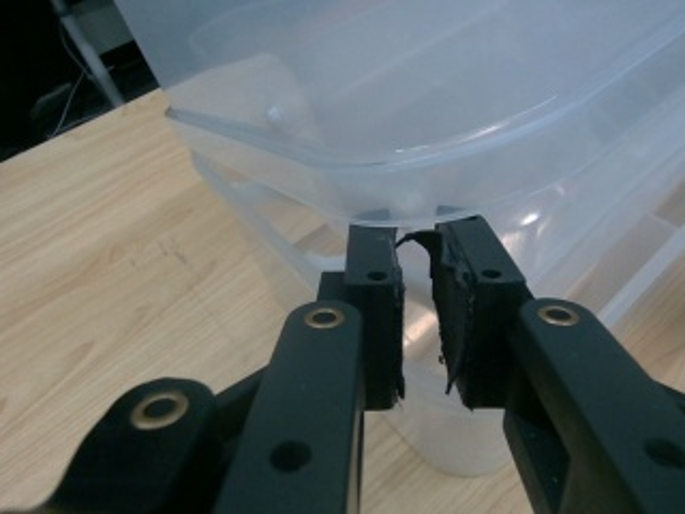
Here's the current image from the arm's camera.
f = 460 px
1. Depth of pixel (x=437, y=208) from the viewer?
It's roughly 0.137 meters from the lens.
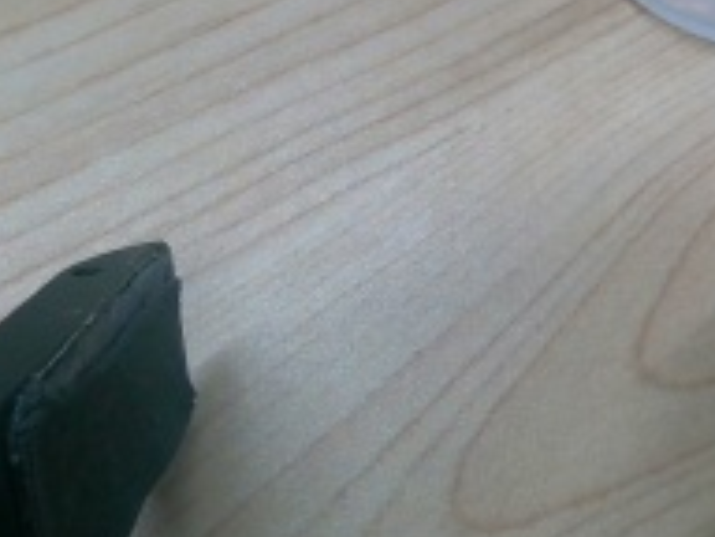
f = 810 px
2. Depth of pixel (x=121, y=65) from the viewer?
It's roughly 0.130 meters from the lens.
